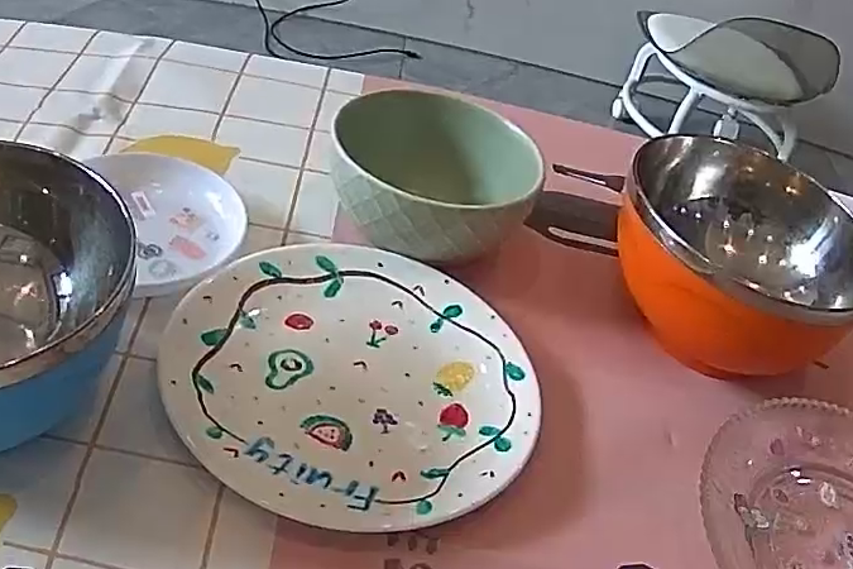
[INFO] the painted plate near (344, 385) width (real): 14.1 centimeters
[INFO] distance from camera to the painted plate near (344, 385): 35.1 centimeters
[INFO] the green bowl near (456, 151) distance from lens: 43.4 centimeters
[INFO] the stool near (751, 71) depth value: 112.8 centimeters
